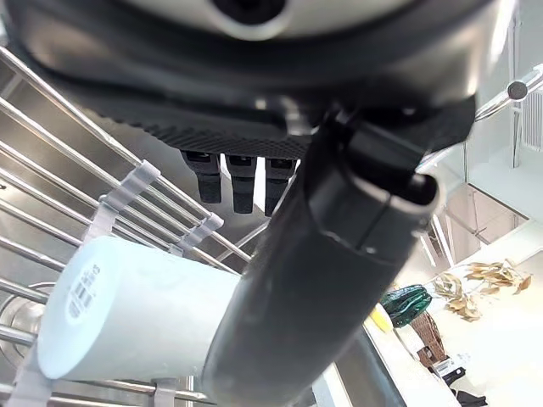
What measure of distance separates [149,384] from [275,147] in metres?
0.189

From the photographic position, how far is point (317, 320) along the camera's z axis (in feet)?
0.211

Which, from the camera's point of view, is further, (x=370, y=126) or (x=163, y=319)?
(x=163, y=319)

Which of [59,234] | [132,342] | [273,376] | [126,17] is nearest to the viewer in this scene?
[126,17]

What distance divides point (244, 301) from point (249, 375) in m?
0.025

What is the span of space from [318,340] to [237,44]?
0.067 metres

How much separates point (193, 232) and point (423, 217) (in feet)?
0.892

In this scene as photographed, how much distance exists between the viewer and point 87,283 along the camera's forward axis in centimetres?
14.1

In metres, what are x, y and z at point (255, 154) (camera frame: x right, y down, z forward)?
(-0.010, -0.021, 0.090)

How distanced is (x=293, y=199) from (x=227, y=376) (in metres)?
0.062

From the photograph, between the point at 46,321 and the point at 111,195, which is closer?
the point at 46,321

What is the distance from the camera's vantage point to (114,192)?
0.236m

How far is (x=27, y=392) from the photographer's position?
0.131 meters

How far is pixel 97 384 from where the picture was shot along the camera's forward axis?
6.19 inches

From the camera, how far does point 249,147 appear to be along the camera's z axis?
0.270 ft

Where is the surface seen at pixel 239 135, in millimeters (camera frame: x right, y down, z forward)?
(-10, -18, 60)

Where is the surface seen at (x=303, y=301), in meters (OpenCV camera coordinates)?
(0.005, 0.021, 0.063)

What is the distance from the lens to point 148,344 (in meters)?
0.139

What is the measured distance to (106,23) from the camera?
4.1cm

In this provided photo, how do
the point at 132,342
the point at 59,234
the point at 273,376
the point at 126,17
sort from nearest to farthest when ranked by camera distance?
1. the point at 126,17
2. the point at 273,376
3. the point at 132,342
4. the point at 59,234

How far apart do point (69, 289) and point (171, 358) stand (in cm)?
7.0

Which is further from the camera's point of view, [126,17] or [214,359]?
[214,359]

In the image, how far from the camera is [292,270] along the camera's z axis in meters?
0.061
